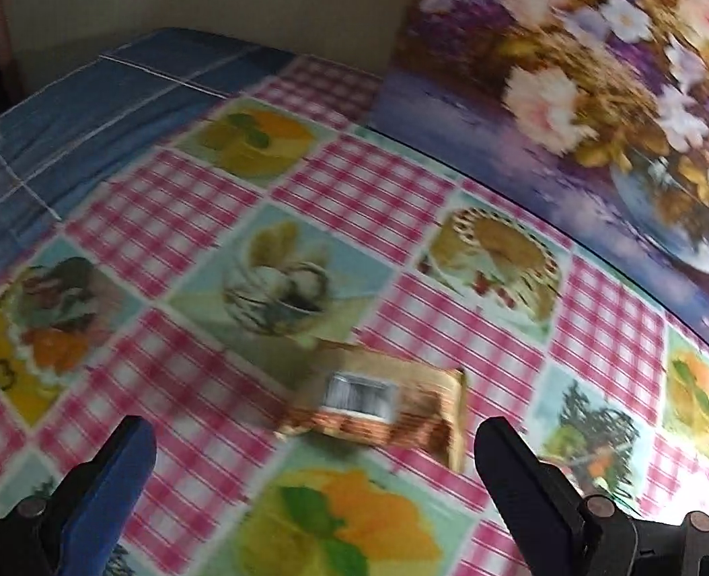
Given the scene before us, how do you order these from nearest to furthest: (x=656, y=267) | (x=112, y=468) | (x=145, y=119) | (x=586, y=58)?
(x=112, y=468)
(x=586, y=58)
(x=656, y=267)
(x=145, y=119)

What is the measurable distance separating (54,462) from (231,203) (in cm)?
22.6

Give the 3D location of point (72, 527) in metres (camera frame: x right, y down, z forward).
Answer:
(-0.052, 0.045, 0.055)

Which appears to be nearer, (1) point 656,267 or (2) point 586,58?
(2) point 586,58

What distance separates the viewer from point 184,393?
217 mm

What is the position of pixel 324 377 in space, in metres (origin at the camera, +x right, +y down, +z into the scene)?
(-0.015, 0.044, 0.201)

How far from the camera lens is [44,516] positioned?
0.054 meters

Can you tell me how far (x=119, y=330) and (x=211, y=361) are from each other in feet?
0.220

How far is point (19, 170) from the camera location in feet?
0.994

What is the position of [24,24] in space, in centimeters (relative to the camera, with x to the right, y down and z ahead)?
(-90.7, -78.2, 70.5)

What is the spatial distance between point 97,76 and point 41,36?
0.687 meters

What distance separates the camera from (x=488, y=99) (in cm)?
32.5

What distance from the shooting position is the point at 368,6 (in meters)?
0.407

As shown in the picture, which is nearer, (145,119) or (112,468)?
(112,468)

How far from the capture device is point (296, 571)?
172 millimetres

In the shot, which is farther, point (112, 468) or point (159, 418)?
point (159, 418)

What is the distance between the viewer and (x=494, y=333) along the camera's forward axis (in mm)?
275

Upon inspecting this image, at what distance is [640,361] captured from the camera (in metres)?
0.282

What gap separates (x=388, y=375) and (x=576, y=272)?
22.3 centimetres

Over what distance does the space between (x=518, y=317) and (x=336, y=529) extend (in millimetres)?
191

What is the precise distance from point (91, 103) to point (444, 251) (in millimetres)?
425

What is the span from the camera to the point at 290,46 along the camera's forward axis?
1.589 feet

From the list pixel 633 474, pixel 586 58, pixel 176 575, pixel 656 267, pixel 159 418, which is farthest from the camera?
pixel 656 267
